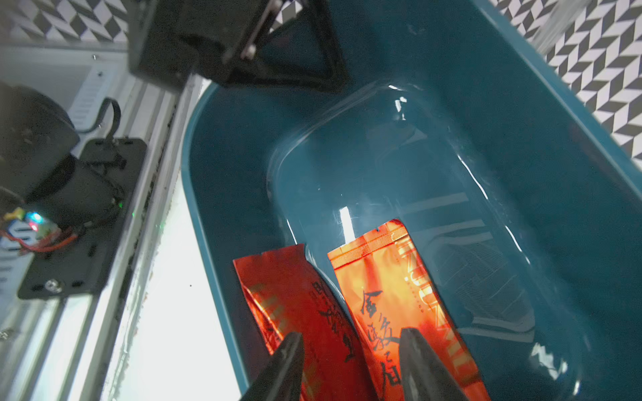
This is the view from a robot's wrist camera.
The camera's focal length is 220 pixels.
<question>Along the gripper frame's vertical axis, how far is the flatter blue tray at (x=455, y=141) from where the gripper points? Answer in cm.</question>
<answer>Up 5.2 centimeters</answer>
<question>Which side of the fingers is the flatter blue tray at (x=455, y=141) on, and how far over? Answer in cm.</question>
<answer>Right 9.2 centimeters</answer>
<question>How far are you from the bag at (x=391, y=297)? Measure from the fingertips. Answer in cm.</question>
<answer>5.2 centimeters</answer>
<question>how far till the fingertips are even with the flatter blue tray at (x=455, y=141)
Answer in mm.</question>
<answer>120 millimeters</answer>
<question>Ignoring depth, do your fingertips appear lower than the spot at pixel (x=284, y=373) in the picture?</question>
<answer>No</answer>
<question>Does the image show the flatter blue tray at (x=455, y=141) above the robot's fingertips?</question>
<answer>Yes</answer>
